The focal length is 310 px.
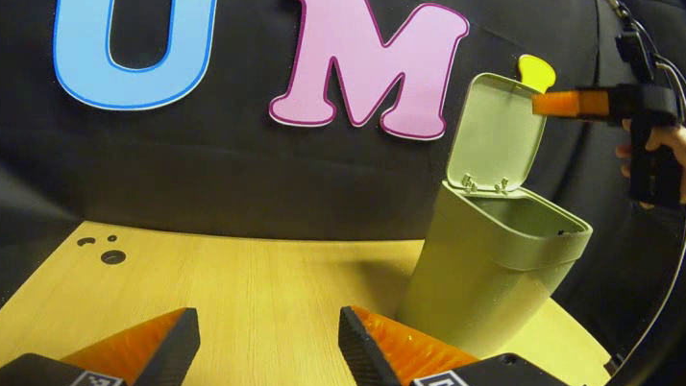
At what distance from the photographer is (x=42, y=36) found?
0.254m

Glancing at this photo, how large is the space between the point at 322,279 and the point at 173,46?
1.801 ft

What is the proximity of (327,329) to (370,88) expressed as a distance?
1.531 ft

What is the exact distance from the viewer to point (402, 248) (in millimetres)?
768

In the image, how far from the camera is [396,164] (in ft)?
2.012

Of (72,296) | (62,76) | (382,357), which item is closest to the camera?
(382,357)

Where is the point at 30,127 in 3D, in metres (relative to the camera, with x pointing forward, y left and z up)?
(0.326, 0.554, 0.132)

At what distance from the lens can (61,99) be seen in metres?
0.332

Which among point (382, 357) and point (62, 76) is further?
point (62, 76)

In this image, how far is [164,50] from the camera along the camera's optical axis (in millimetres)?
362

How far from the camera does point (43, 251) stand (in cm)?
45.0

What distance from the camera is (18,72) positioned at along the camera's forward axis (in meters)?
0.262

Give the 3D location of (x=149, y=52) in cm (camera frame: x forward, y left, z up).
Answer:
(35.4, 28.3, 24.8)

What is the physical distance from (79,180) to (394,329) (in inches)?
24.85

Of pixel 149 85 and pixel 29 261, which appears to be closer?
pixel 149 85

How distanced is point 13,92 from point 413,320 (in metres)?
0.844

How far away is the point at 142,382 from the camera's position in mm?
65
